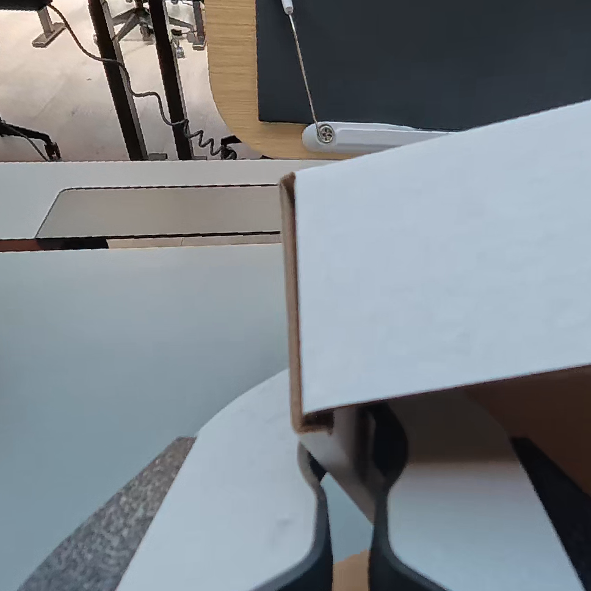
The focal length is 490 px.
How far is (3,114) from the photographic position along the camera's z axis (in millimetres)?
2903

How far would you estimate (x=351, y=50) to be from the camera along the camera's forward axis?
1.175 feet

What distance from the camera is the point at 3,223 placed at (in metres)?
0.48

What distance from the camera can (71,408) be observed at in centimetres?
30.2

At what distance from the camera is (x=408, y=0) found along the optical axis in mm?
354

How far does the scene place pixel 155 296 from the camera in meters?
0.39

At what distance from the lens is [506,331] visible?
67 millimetres

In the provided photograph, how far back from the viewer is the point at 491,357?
66mm

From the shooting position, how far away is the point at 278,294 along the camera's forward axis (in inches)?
15.37
